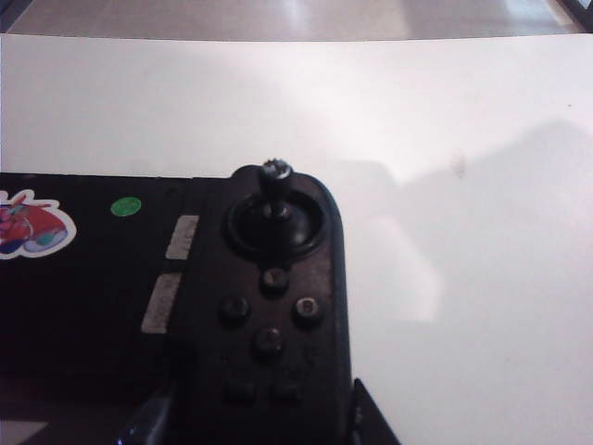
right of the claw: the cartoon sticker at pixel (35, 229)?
Nope.

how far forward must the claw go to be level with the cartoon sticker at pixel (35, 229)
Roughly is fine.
0.06 m.

